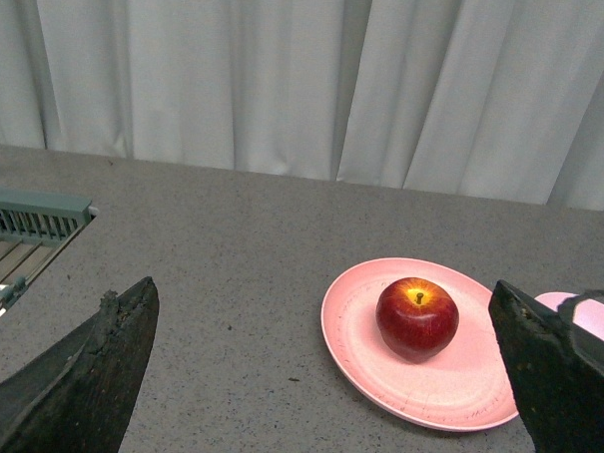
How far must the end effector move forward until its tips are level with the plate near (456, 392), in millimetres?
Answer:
That'd be 176 millimetres.
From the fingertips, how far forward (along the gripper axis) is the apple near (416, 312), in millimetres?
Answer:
212 millimetres ahead.
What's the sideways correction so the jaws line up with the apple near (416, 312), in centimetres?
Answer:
It's 12.0 centimetres right.
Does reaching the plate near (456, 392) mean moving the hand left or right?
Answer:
Right for the plate near (456, 392).
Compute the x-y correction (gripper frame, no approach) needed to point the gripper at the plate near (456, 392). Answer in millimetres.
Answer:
Move the gripper 162 millimetres right and 280 millimetres down.
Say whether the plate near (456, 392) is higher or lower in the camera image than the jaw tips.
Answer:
The plate near (456, 392) is lower in the camera image.
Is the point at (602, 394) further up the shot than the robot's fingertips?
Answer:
No.
